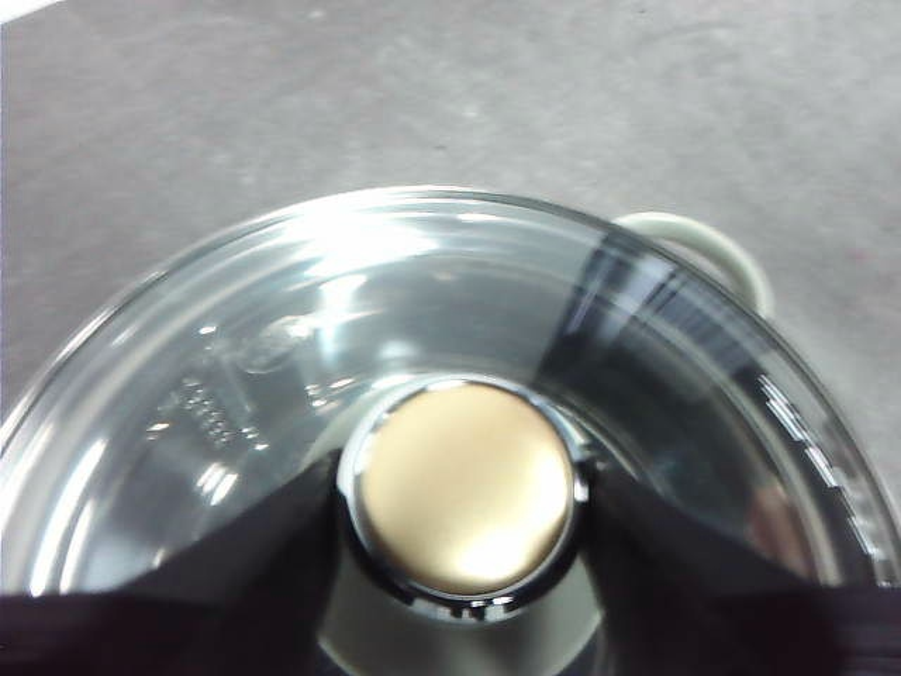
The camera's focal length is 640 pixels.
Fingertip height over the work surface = 17.9 cm
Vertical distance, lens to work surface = 30.7 cm
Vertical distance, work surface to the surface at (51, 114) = 0.0 cm
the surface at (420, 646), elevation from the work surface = 18.1 cm
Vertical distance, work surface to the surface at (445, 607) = 19.8 cm
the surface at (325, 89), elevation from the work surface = 0.0 cm
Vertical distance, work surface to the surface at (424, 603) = 19.8 cm
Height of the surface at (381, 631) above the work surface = 18.1 cm
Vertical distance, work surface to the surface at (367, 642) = 17.9 cm
